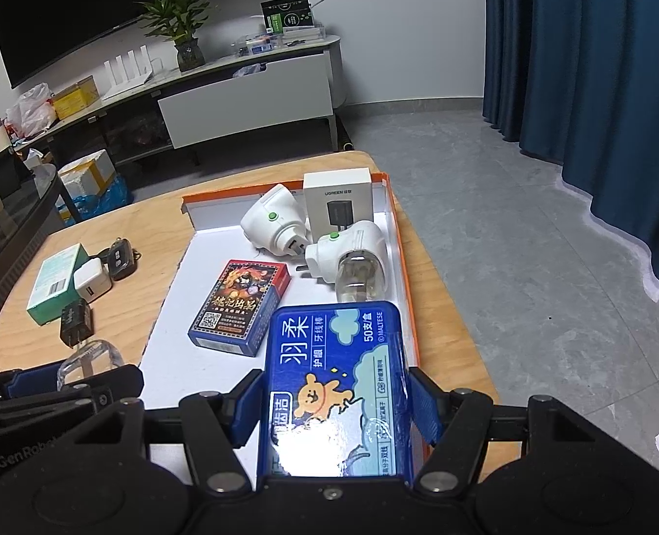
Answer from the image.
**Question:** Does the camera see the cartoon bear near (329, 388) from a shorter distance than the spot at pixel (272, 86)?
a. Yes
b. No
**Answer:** a.

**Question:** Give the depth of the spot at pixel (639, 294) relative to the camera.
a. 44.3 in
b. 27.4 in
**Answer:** b.

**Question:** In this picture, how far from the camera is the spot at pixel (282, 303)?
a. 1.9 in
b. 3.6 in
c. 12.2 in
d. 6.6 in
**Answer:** c.

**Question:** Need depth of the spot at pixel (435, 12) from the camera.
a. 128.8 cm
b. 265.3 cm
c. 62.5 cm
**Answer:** a.

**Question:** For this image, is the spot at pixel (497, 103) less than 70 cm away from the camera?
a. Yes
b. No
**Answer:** b.

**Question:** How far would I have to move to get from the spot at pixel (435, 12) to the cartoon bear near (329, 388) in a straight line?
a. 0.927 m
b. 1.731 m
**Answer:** b.

